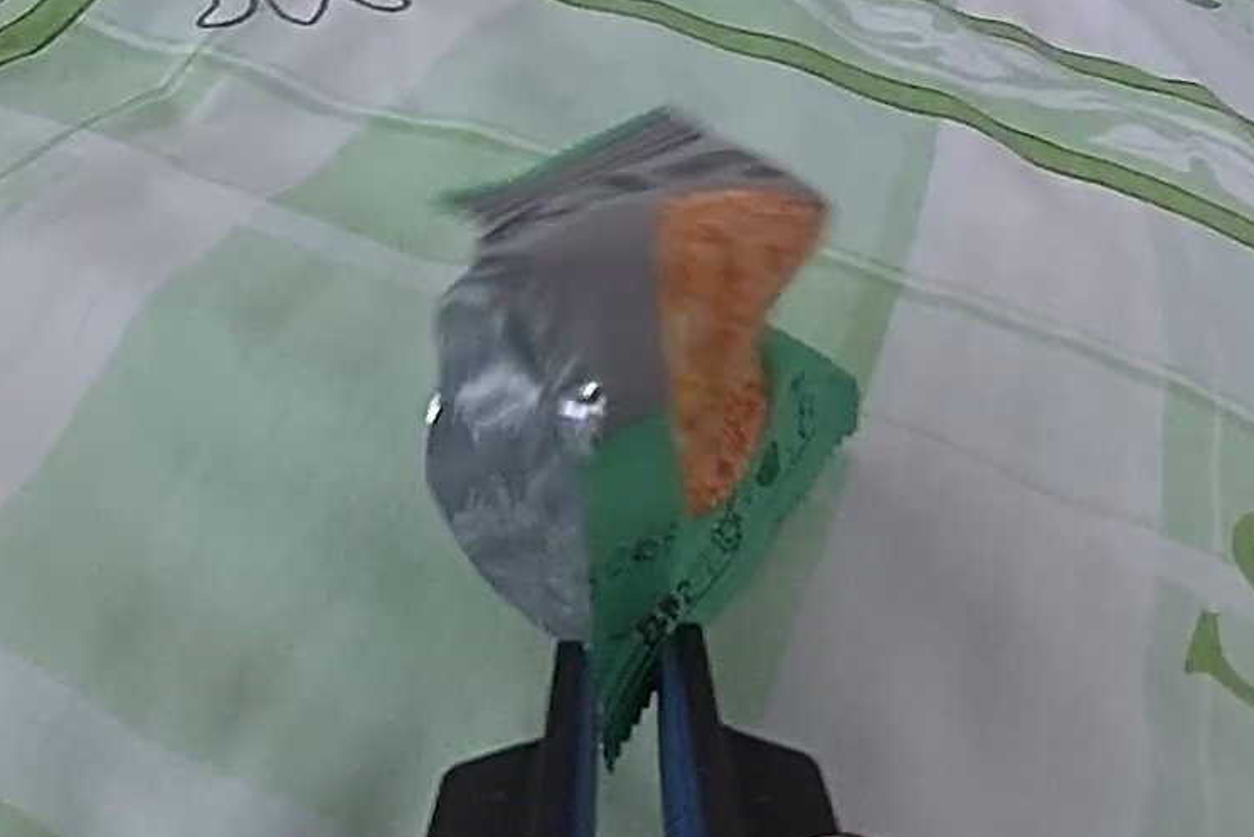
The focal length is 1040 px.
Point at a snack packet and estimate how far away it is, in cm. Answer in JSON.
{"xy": [630, 428], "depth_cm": 11.0}
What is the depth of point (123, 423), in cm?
15.5
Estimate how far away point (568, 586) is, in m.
0.113
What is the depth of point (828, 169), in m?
0.238
